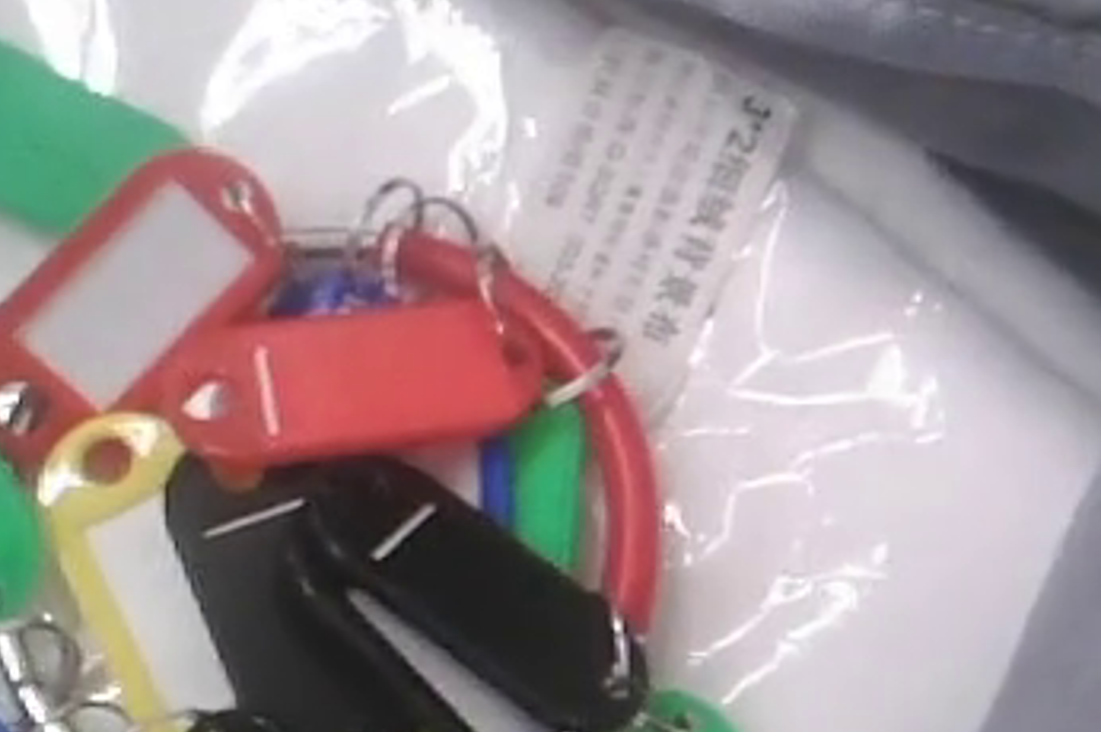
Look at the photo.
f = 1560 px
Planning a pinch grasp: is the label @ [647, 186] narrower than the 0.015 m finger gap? no
